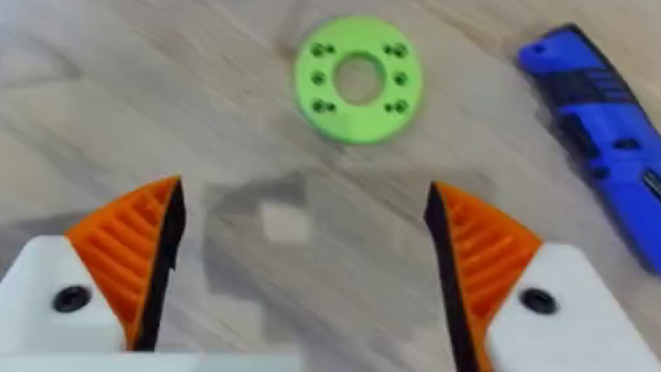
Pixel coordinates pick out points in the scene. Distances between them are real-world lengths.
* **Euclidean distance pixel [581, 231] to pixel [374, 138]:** 6.8 inches.
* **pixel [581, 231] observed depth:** 14.8 inches.
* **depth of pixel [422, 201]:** 14.4 inches.
